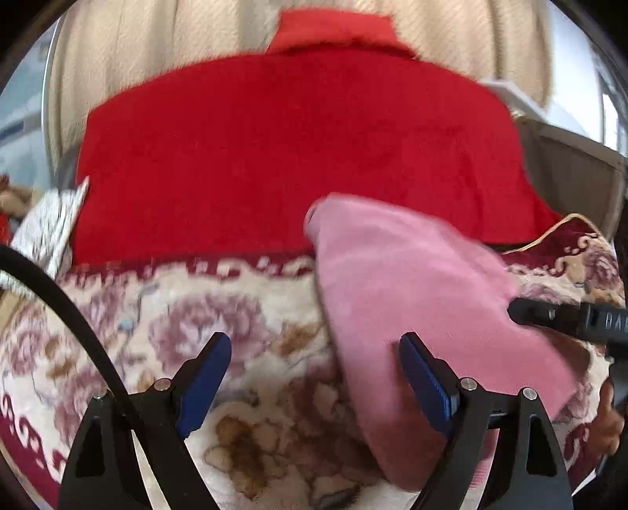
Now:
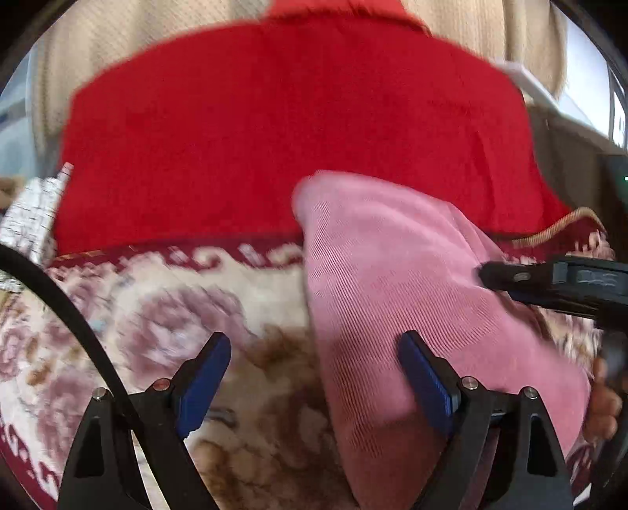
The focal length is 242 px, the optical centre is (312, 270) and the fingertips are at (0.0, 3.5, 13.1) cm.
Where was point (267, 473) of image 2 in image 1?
[286, 443]
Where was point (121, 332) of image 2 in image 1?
[147, 331]
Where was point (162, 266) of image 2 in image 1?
[185, 275]
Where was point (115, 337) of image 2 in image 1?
[142, 335]
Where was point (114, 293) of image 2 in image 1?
[138, 298]
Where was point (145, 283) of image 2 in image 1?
[170, 290]
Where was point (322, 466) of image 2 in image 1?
[336, 434]
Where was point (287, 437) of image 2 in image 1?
[304, 410]
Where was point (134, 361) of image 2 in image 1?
[161, 355]
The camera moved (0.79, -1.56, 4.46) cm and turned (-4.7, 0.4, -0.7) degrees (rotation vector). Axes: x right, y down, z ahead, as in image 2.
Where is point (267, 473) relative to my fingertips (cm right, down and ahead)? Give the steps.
In image 1: (286, 443)
Lens distortion: too large to triangulate
Estimated depth ≈ 11.8 cm
Right of the camera ≈ -3.1 cm
Down from the camera ≈ 13.8 cm
Offset = (right, down, depth) − fingertips = (-3.1, 13.8, 11.8) − (0.0, 3.5, 13.1) = (-3.1, 10.3, -1.3) cm
If I closed now, would that point be between the fingertips? no
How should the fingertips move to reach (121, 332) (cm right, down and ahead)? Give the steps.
In image 1: (147, 331)
Lens distortion: too large to triangulate
Estimated depth ≈ 18.2 cm
Right of the camera ≈ -19.6 cm
Down from the camera ≈ 6.4 cm
Offset = (right, down, depth) − fingertips = (-19.6, 6.4, 18.2) − (0.0, 3.5, 13.1) = (-19.6, 2.9, 5.1) cm
If I closed now, would that point be between the fingertips? no
